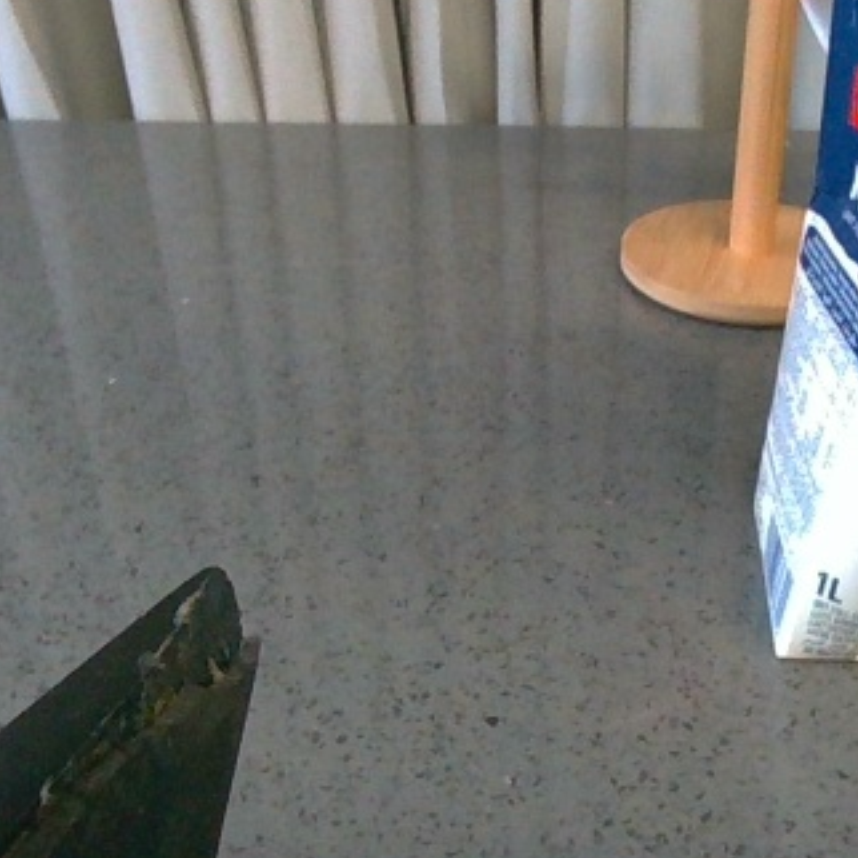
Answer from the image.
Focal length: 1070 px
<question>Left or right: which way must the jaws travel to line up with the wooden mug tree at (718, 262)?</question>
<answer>right</answer>
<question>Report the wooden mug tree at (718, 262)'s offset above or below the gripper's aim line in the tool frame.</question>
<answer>down 0.145 m</answer>
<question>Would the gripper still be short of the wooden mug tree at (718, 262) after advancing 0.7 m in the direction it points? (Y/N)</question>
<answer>N</answer>
